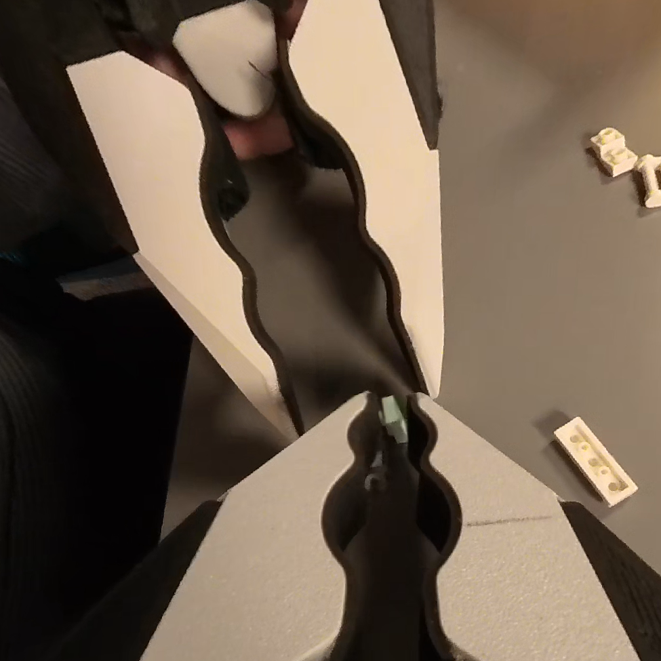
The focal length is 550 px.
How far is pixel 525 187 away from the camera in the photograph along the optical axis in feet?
0.618

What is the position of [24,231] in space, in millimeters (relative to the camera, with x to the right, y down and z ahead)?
(-155, -45, 325)

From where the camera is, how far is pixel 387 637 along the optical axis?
13.0 centimetres

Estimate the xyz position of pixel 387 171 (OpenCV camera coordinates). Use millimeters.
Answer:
(16, -37, 147)

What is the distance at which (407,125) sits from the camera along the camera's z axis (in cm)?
14.7

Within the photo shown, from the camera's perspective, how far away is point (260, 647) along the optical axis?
0.214 feet

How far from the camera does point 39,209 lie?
0.309m

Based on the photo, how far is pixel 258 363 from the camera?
0.148m

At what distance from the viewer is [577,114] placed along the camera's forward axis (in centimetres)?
19.6

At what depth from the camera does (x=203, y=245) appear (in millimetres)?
147

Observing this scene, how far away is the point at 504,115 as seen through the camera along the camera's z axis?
208mm

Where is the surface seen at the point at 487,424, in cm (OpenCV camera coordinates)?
(4.6, 2.8, 15.1)
